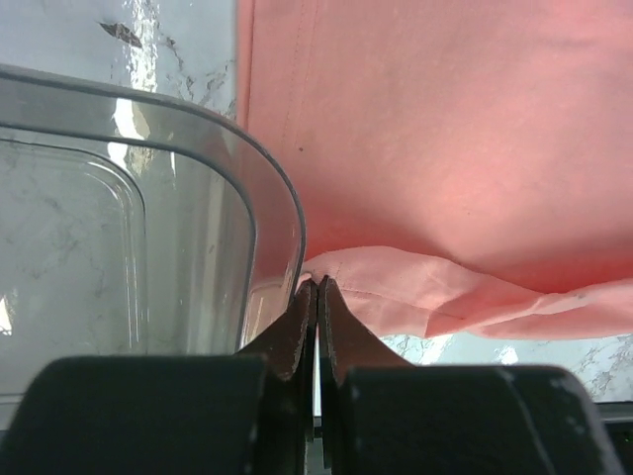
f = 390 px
Relative to the camera, pixel (89, 144) sits at a depth of 7 inches.
Along the optical axis, pixel (560, 122) lies beyond pixel (72, 191) by 1 inch.
A straight line from pixel (72, 191) to pixel (560, 122) would be 10 inches long.
Pixel (299, 220) is at a depth of 8 inches.
The distance between the lens and pixel (303, 208) is 8 inches.
The range from the camera to pixel (307, 166) is 8 inches.
The segment joining pixel (307, 166) and pixel (89, 144) has a length of 4 inches.
